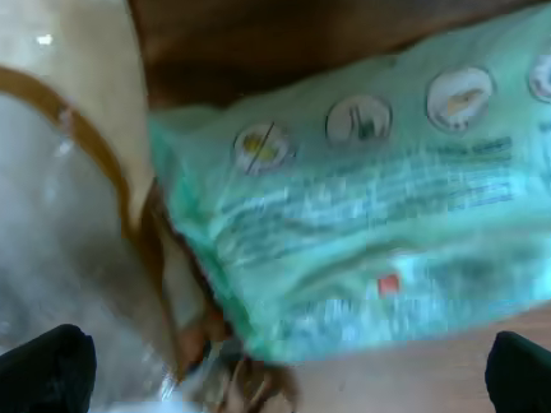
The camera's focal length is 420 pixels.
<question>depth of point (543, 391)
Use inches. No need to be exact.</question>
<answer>3 in or so.</answer>
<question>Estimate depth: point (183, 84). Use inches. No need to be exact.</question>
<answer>It's roughly 4 in from the lens.</answer>
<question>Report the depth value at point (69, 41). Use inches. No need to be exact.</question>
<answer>Depth: 4 in.</answer>
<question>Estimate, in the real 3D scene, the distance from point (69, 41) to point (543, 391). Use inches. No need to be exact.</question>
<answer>About 5 in apart.</answer>
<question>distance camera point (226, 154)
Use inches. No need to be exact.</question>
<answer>Looks like 4 in.</answer>
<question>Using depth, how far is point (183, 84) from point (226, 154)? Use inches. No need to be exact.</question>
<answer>Straight line: 1 in.</answer>
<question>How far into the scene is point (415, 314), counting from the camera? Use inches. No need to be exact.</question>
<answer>The camera is 4 in from point (415, 314).</answer>
